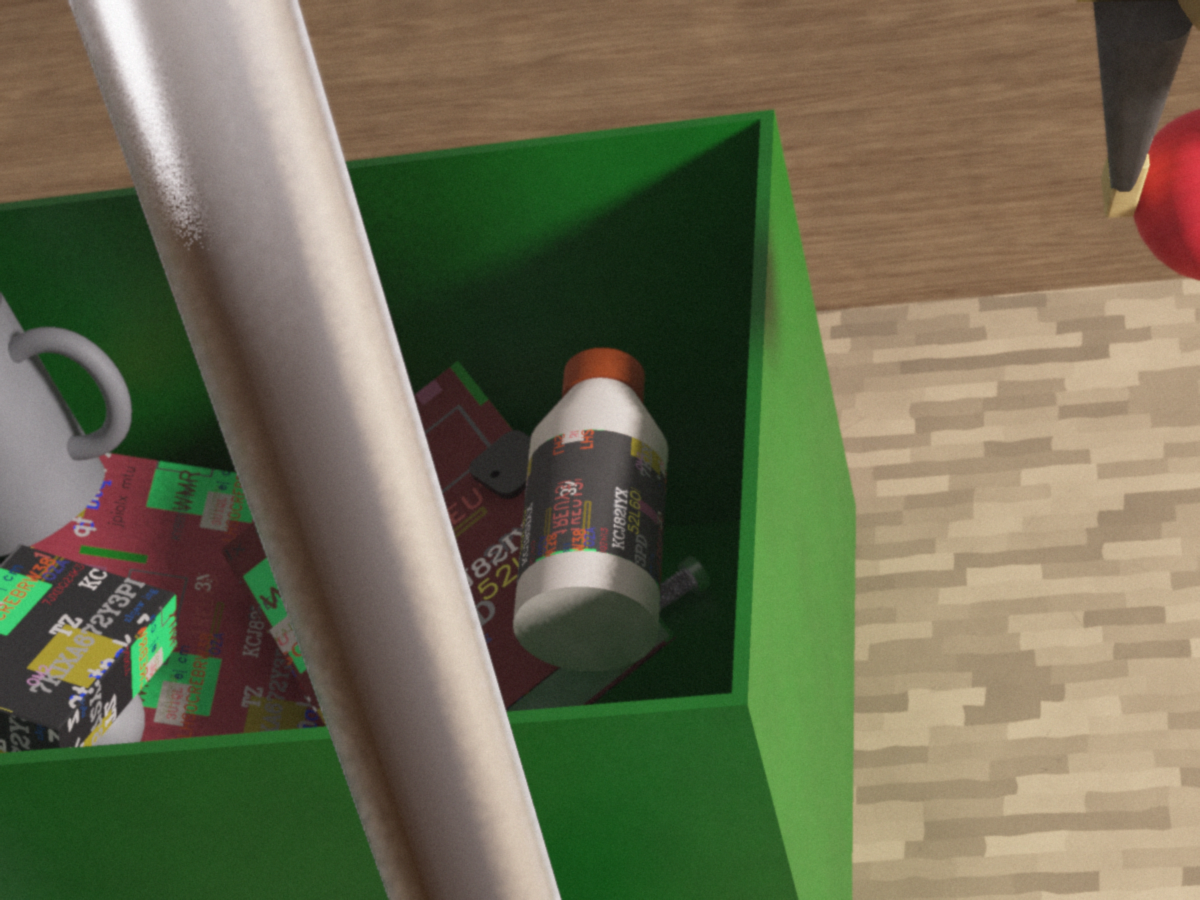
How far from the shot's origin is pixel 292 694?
1.139 metres

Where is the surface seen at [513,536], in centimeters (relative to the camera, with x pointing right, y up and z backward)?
(-3.3, -3.3, -107.4)

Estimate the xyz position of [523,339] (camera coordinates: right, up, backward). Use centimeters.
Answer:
(-3.2, 4.6, -118.5)

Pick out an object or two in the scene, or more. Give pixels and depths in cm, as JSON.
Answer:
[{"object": "mug", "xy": [48, 432], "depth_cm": 114.7}]

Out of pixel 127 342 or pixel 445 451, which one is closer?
pixel 445 451

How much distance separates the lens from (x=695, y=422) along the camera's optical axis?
121.1 centimetres

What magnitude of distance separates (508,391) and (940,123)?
4.201 feet

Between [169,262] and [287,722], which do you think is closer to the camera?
[169,262]

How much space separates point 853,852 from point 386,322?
21.52 inches

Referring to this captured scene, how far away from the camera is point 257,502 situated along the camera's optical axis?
636mm

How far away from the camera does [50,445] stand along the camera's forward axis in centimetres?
114.8

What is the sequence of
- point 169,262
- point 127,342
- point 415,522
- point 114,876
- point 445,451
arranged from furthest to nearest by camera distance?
point 127,342 → point 445,451 → point 114,876 → point 415,522 → point 169,262

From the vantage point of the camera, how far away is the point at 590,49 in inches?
102.36

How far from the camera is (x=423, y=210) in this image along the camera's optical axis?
1.139 metres

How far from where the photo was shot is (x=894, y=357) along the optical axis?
131.0 cm

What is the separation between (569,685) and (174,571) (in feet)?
0.733

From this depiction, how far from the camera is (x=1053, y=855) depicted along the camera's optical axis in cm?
109.2

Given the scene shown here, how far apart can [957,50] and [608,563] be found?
5.207ft
